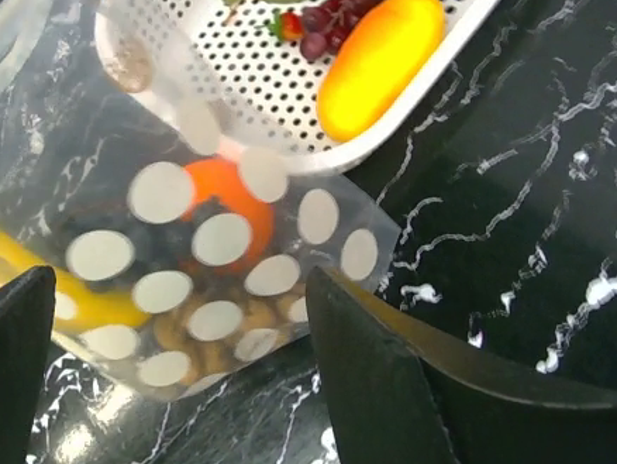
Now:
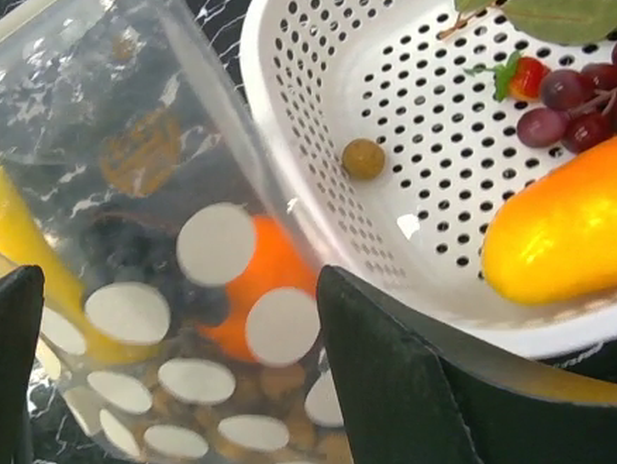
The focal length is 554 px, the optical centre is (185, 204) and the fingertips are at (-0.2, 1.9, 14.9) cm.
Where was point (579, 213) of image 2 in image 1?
[360, 69]
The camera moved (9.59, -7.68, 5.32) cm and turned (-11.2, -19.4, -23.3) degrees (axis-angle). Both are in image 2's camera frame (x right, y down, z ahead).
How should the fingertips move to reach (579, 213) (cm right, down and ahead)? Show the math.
In image 1: (360, 69)
Lens distortion: small
With the camera's turn undone = (360, 69) rotated by (11.2, 19.4, 23.3) degrees = (699, 57)
Disparity in y = 57 − 213 = -156 px
Pixels from centre = 57 − 204 = -147 px
Depth = (focal length × move down − pixels from centre × move ahead) ÷ disparity = (554 × (-7.68) − (-147) × 5.32) ÷ (-156) = (-4254.72 − (-782.04)) ÷ (-156) = -3472.68 ÷ (-156) = 22.3 cm
Right of the camera ≈ 16.1 cm
Down from the camera ≈ 0.4 cm
Offset = (right, down, depth) − fingertips = (16.1, 0.4, 22.3) − (-0.2, 1.9, 14.9) = (16.3, -1.5, 7.4) cm
Would the fingertips close on that exact spot? no
